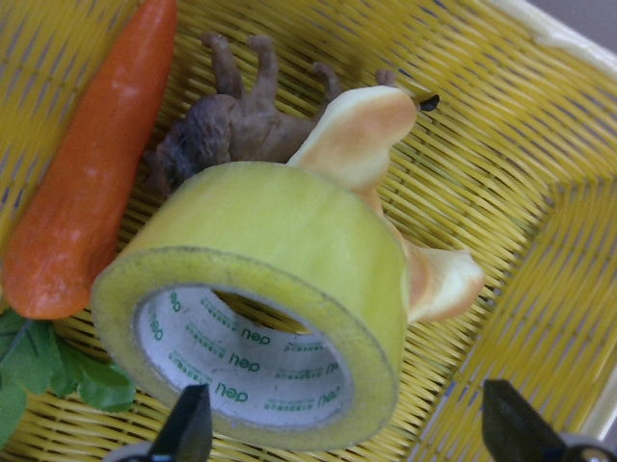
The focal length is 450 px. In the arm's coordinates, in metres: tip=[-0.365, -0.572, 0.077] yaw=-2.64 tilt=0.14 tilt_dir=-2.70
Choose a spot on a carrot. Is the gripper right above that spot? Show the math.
Carrot: at (63, 241)
Going straight down, the gripper lands at: (343, 392)
Offset right in the image ~ -0.104 m
Offset up in the image ~ 0.055 m
Image right, in the arm's axes = (cos(yaw), sin(yaw)) = (cos(-2.64), sin(-2.64)) = (-0.877, -0.481)
Image up, in the arm's axes = (-sin(yaw), cos(yaw)) = (0.481, -0.877)
Move = offset right * image right + offset up * image up = -0.104 * (-0.877, -0.481) + 0.055 * (0.481, -0.877) = (0.118, 0.002) m
New position = tip + move = (-0.365, -0.572) + (0.118, 0.002) = (-0.247, -0.570) m
Distance to move = sqrt(0.118**2 + 0.002**2) = 0.118 m
Lined up (within 0.02 m)? 0.118 >= 0.02, so no
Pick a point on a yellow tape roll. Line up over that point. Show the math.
Yellow tape roll: at (260, 289)
Going straight down, the gripper lands at: (343, 392)
Offset right in the image ~ -0.029 m
Offset up in the image ~ 0.045 m
Image right, in the arm's axes = (cos(yaw), sin(yaw)) = (cos(-2.64), sin(-2.64)) = (-0.877, -0.481)
Image up, in the arm's axes = (-sin(yaw), cos(yaw)) = (0.481, -0.877)
Move = offset right * image right + offset up * image up = -0.029 * (-0.877, -0.481) + 0.045 * (0.481, -0.877) = (0.047, -0.026) m
New position = tip + move = (-0.365, -0.572) + (0.047, -0.026) = (-0.318, -0.598) m
Distance to move = sqrt(0.047**2 + (-0.026)**2) = 0.054 m
Lined up already (within 0.02 m)? 0.054 >= 0.02, so no
